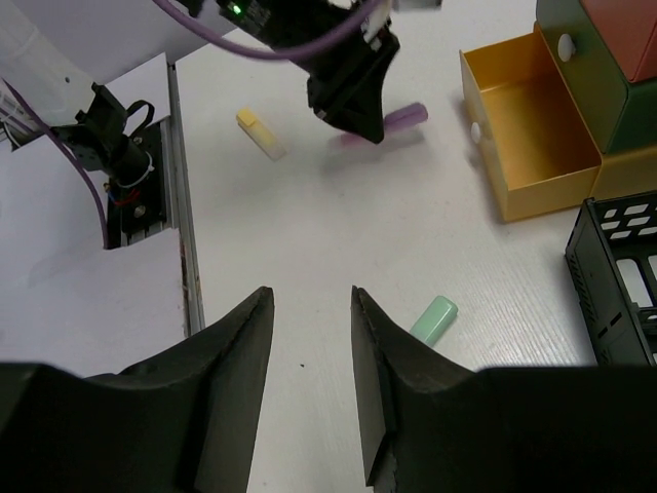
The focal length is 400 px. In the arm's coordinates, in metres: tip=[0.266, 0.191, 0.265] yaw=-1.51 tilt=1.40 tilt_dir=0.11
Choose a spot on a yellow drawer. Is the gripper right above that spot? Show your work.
Yellow drawer: pixel (541, 156)
Spot straight below the gripper: (407, 402)
Offset right in the picture ≈ 0.162 m
Offset up in the picture ≈ 0.234 m
Picture right, in the arm's axes = (cos(yaw), sin(yaw)) = (cos(-1.51), sin(-1.51)) = (0.061, -0.998)
Picture up, in the arm's axes = (-sin(yaw), cos(yaw)) = (0.998, 0.061)
Move = offset right × picture right + offset up × picture up = 0.162 × (0.061, -0.998) + 0.234 × (0.998, 0.061) = (0.243, -0.147) m
New position = tip + move = (0.266, 0.191) + (0.243, -0.147) = (0.509, 0.044) m
Distance to move = √(0.243² + (-0.147)²) = 0.284 m
Lined up (within 0.02 m)? 0.284 ≥ 0.02, so no
